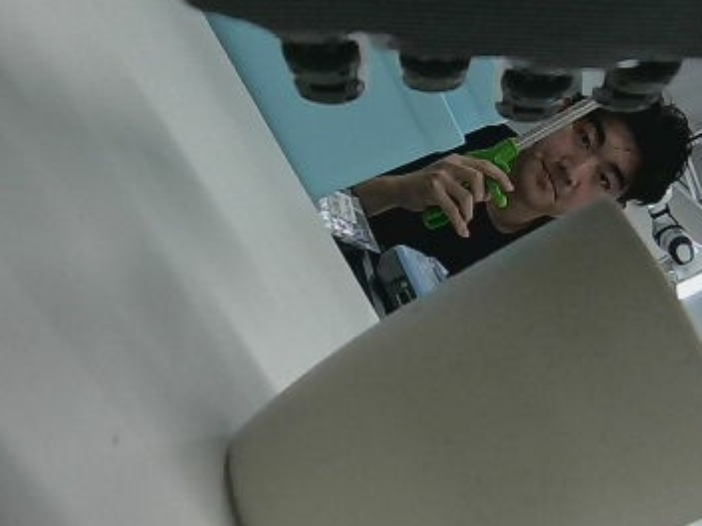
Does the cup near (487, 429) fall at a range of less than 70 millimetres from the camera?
No

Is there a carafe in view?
No

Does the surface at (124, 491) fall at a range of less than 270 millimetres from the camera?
Yes

